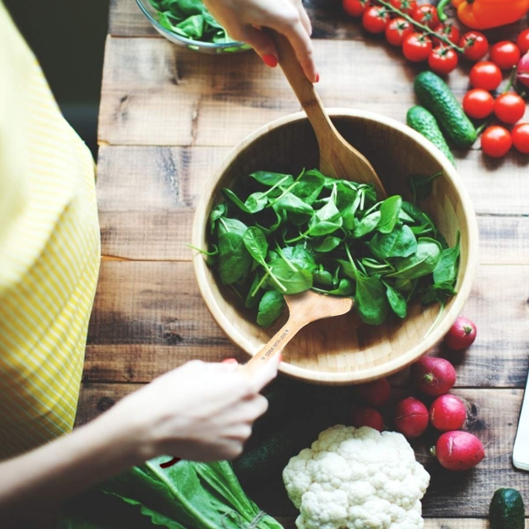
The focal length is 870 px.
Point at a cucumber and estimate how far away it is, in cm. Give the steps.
Position in the image: (281, 446)
Edge pixels: (237, 477), (326, 413)
Size in the image = sqrt((326 - 237)**2 + (477 - 413)**2) = 110 px
Actual size ~ 10.4 cm
Distance = focal length * actual size / size in the image = 870 * 10.4 / 110 = 82.3 cm
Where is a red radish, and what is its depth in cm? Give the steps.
Position in the image: (458, 450)
Edge pixels: (430, 448), (484, 452)
Size in the image = sqrt((484 - 430)**2 + (452 - 448)**2) = 54 px
Actual size ~ 5.2 cm
Distance = focal length * actual size / size in the image = 870 * 5.2 / 54 = 83.8 cm
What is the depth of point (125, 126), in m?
0.911
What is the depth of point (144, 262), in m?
0.887
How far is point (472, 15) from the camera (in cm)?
91.5
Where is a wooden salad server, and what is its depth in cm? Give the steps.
Position in the image: (323, 124)
Edge pixels: (270, 32), (380, 198)
Size in the image = sqrt((380 - 270)**2 + (198 - 32)**2) = 199 px
Actual size ~ 18.3 cm
Distance = focal length * actual size / size in the image = 870 * 18.3 / 199 = 80.0 cm
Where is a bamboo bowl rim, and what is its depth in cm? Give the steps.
Position in the image: (361, 372)
Edge pixels: (192, 240), (475, 270)
Size in the image = sqrt((475 - 192)**2 + (270 - 240)**2) = 285 px
Actual size ~ 25.1 cm
Distance = focal length * actual size / size in the image = 870 * 25.1 / 285 = 76.6 cm
